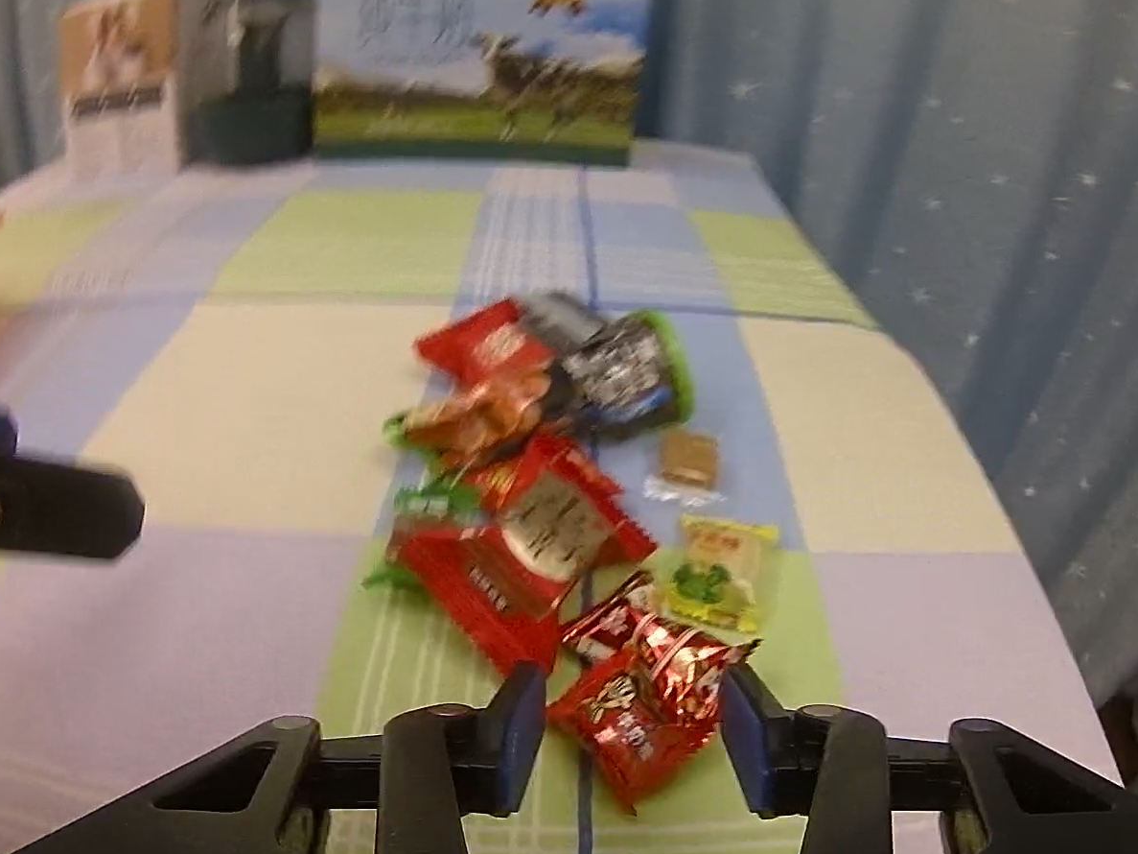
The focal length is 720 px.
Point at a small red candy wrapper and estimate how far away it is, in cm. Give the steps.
Location: (610, 712)
Endpoints: (582, 674), (674, 772)
Apparent size = sqrt((674 - 582)**2 + (772 - 674)**2) = 134 px
True size ~ 3.5 cm
Distance = focal length * true size / apparent size = 720 * 3.5 / 134 = 18.8 cm
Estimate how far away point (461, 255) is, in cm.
39.6
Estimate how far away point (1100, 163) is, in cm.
62.8
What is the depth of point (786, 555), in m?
0.248
